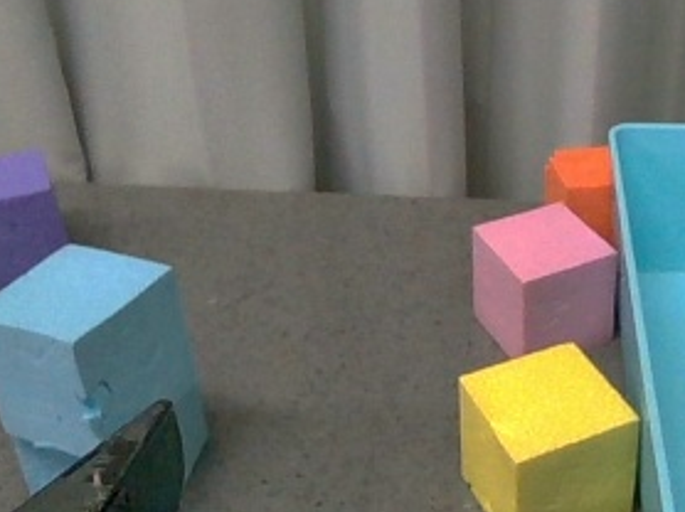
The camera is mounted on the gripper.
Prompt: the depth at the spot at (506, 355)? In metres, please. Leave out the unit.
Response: 0.550

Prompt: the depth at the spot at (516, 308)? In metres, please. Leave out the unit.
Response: 0.520

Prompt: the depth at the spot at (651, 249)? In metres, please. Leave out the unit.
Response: 0.594

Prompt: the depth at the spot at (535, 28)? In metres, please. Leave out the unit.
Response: 0.672

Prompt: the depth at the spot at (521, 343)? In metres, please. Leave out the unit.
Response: 0.529

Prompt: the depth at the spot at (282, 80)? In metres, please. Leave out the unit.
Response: 0.696

